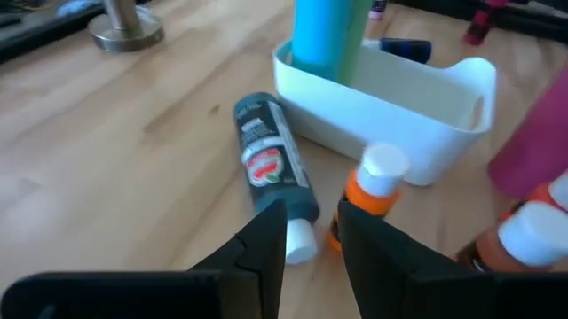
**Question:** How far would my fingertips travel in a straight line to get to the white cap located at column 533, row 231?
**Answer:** About 11.7 centimeters

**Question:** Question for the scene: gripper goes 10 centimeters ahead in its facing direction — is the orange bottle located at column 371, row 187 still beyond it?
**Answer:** No

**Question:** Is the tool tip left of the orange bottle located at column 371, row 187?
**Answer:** Yes

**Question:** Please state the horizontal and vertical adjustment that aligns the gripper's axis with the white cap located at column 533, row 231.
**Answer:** Right 11.2 centimeters, down 2.5 centimeters

